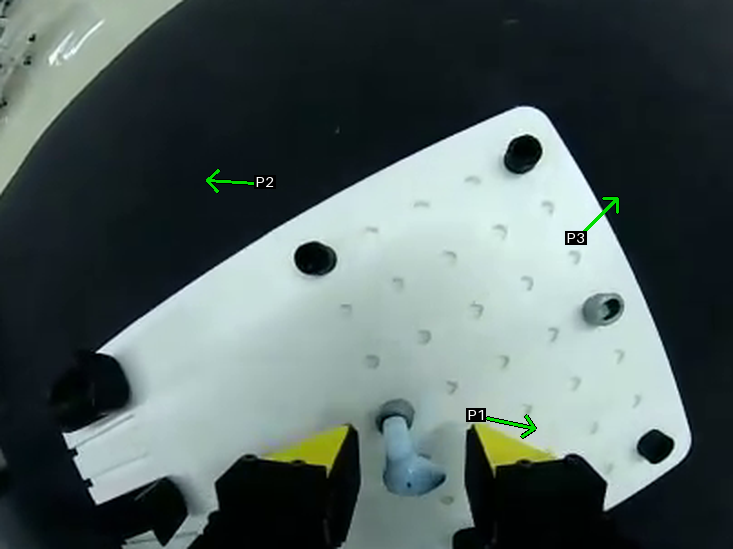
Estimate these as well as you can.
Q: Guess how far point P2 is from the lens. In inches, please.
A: About 6.2 in
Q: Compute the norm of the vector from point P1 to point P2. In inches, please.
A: About 6.6 in
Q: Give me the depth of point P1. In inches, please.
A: About 4.7 in
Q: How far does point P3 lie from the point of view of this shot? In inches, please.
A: About 4.9 in
